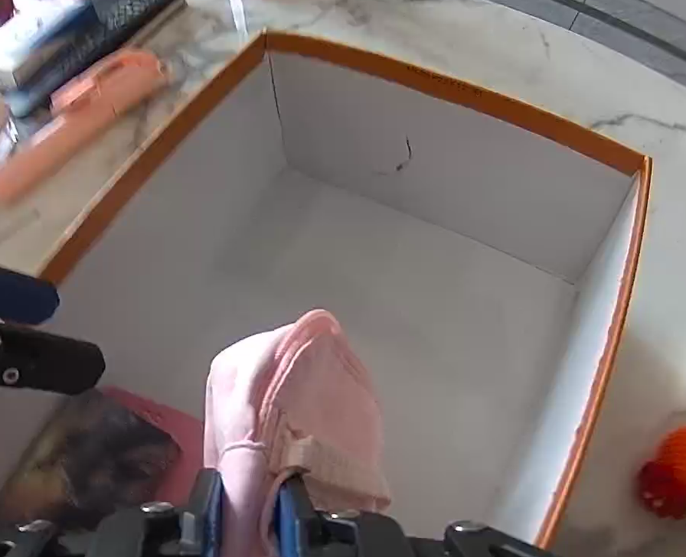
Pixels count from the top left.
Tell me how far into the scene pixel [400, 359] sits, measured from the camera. 318 millimetres
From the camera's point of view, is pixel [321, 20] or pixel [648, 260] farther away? pixel [321, 20]
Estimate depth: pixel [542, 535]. 164 millimetres
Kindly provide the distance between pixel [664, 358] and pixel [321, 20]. 414 millimetres
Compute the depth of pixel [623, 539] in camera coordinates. 261 millimetres
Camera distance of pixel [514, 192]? 319 millimetres
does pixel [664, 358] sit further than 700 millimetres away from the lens no
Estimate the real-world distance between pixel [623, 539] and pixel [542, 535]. 142 millimetres
